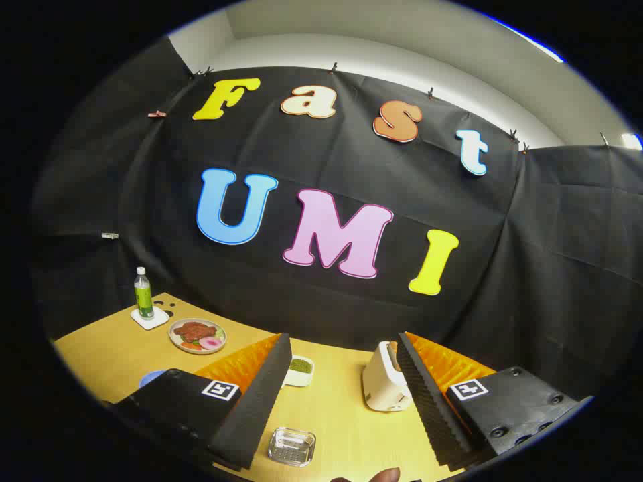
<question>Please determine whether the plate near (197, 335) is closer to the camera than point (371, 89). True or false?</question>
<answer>True.</answer>
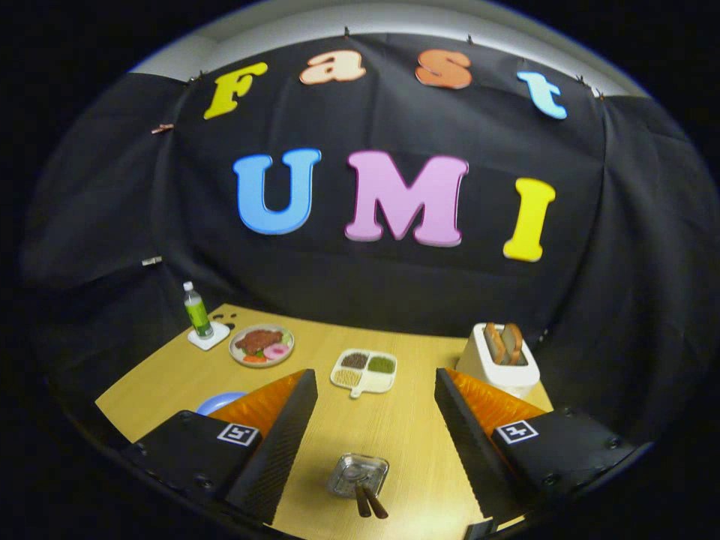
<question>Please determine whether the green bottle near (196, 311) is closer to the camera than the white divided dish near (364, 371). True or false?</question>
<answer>False.</answer>
